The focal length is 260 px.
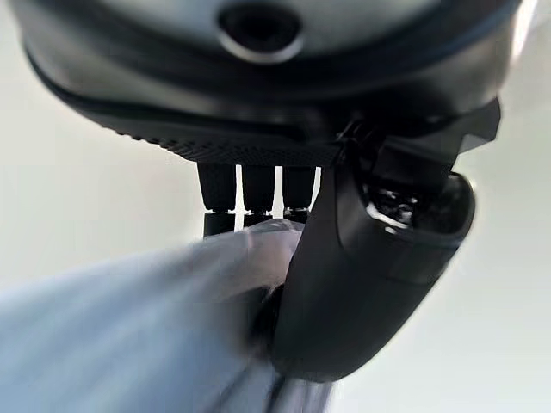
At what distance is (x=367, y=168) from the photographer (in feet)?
0.207

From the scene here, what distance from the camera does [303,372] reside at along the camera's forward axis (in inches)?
3.98

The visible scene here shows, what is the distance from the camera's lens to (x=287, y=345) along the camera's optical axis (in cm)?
9.6

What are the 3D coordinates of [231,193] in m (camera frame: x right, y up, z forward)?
(-0.031, 0.013, 0.145)

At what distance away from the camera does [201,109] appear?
0.060 metres

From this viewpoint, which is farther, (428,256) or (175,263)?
(175,263)

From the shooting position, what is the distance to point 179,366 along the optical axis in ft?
0.292

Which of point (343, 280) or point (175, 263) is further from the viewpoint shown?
point (175, 263)

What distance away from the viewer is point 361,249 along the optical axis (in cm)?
6.4

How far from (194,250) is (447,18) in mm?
103

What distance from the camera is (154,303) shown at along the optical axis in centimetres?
9.5

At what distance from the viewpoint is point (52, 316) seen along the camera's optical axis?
0.088m

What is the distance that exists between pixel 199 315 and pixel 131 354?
0.076ft

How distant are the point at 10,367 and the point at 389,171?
0.124 m

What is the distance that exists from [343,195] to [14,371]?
111mm

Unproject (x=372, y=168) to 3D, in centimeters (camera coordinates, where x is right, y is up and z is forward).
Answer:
(2.1, 1.2, 6.3)

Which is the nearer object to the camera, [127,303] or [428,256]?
[428,256]

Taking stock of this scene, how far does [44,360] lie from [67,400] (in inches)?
0.57

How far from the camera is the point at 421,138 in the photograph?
6.0 cm

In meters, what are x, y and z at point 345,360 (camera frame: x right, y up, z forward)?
(0.021, -0.051, 0.094)

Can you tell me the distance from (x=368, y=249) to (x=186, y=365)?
7.5 cm
